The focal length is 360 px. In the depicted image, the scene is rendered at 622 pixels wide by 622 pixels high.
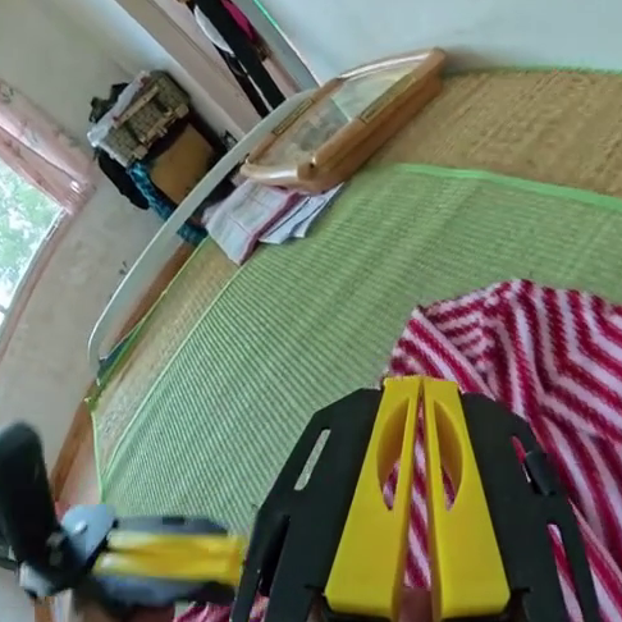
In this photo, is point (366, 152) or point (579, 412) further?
point (366, 152)

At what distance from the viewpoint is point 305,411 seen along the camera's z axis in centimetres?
37.3

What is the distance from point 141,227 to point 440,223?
3.137 metres

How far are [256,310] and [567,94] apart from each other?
56.7 cm

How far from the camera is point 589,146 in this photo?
0.310 meters

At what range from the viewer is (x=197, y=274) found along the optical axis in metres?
0.865

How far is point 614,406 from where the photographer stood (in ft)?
0.538

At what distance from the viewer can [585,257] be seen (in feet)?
0.801

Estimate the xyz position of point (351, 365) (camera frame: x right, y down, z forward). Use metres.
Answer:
(0.040, 0.055, 0.363)

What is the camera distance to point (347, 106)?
27.71 inches

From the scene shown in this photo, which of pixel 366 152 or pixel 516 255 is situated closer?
pixel 516 255

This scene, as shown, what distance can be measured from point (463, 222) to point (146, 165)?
2447mm

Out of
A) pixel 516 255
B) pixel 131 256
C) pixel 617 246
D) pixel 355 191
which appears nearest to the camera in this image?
pixel 617 246

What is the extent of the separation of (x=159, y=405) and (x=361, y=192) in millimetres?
507

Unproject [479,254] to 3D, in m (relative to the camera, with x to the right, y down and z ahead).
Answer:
(0.162, -0.062, 0.328)

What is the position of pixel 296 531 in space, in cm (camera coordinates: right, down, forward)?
(-0.5, 4.4, 6.5)

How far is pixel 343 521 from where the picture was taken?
6.6 centimetres

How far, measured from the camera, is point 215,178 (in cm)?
95.6

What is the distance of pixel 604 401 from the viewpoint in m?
0.171

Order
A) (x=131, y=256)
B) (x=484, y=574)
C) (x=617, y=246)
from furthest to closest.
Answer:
(x=131, y=256) → (x=617, y=246) → (x=484, y=574)

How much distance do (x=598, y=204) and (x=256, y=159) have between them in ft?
2.544

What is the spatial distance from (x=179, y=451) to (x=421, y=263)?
434mm
